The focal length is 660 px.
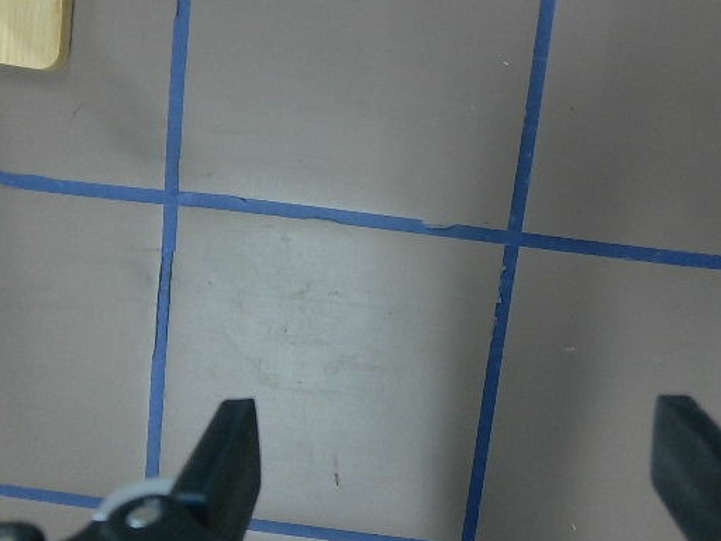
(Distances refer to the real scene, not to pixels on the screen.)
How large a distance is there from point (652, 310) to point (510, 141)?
15.5 cm

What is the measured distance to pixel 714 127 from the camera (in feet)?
1.395

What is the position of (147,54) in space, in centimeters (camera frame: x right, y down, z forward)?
(-14.5, -14.7, 45.6)

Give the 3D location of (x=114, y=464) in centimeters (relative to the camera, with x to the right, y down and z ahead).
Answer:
(-18.3, 14.5, 51.1)

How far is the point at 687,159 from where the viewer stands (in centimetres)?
43.1

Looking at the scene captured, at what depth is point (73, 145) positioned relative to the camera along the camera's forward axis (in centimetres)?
47.2

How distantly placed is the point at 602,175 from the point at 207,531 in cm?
39.4

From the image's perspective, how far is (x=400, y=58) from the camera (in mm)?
439

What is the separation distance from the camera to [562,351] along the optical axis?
46.2 cm

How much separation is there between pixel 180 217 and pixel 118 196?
46mm

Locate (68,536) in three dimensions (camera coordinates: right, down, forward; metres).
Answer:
(-0.223, 0.203, 0.525)

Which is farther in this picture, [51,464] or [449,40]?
[51,464]

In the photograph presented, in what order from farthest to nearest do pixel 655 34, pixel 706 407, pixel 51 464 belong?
pixel 51 464
pixel 706 407
pixel 655 34

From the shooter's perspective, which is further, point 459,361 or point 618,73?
point 459,361

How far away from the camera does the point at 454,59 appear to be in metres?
0.435

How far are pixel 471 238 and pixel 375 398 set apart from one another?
13.5 centimetres

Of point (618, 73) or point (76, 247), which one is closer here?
point (618, 73)

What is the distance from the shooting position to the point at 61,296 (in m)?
0.492

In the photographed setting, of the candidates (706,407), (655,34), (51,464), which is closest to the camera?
(655,34)

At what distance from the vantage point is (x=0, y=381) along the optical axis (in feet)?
1.667

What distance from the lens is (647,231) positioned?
1.449 ft

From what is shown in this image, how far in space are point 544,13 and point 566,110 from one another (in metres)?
0.065

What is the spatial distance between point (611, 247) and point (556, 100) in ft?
0.353
